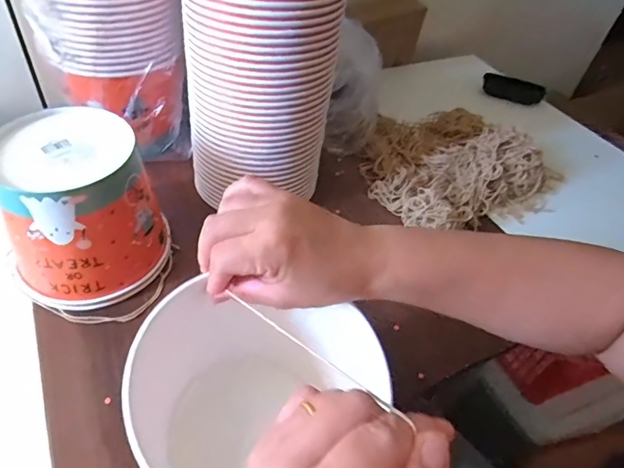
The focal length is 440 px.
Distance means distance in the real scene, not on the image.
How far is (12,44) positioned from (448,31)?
3.584 feet

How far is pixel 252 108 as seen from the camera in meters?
0.524

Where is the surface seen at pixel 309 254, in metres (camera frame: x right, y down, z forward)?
(-0.002, 0.012, 0.264)

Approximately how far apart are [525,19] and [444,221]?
3.147 ft

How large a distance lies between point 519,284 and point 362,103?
1.761 ft

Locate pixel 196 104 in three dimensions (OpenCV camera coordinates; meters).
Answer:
(-0.138, -0.153, 0.518)

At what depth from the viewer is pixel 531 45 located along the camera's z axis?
4.387 ft

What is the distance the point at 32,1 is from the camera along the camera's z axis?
447 mm

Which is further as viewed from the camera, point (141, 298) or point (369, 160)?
point (369, 160)

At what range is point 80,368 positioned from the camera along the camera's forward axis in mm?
404

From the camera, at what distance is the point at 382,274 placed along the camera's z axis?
0.289 m

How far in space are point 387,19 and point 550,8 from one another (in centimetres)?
61.1

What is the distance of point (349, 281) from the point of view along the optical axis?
283 millimetres

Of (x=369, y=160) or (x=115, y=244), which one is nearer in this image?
(x=115, y=244)

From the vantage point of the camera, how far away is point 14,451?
0.348 metres

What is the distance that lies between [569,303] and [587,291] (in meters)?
0.013

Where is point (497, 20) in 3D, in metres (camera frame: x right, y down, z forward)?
(0.501, -0.578, 1.232)

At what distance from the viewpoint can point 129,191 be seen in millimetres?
403

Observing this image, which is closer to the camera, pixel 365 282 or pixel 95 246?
pixel 365 282

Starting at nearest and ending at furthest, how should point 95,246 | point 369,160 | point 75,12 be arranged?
1. point 95,246
2. point 75,12
3. point 369,160

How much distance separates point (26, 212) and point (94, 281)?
3.64 inches

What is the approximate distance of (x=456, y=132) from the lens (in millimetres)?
711

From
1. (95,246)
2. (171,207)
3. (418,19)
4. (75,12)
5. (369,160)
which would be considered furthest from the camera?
(418,19)
